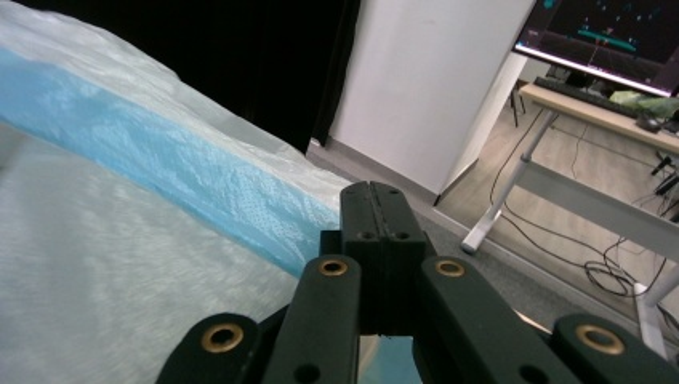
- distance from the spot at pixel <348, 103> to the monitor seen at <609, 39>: 4 ft
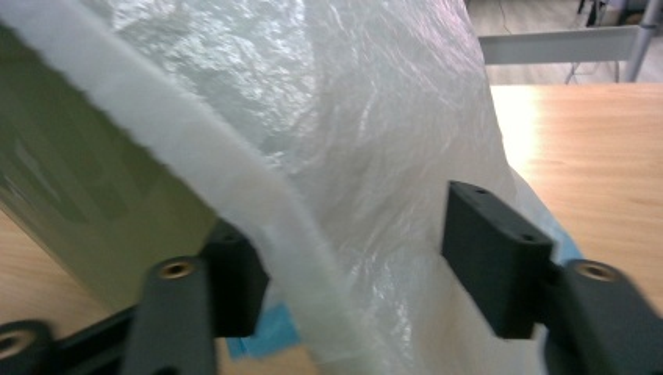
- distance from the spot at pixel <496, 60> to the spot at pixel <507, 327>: 6 ft
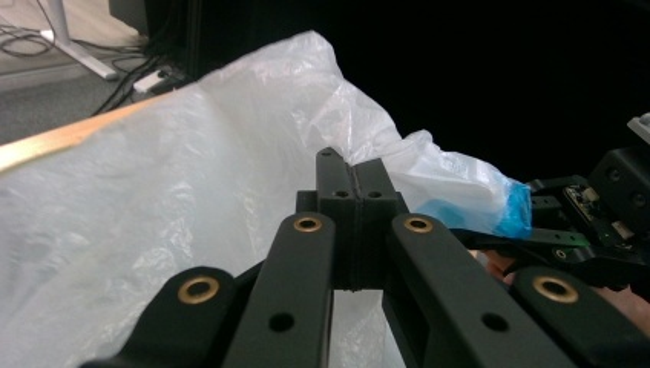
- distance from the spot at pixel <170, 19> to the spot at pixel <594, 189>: 6 ft
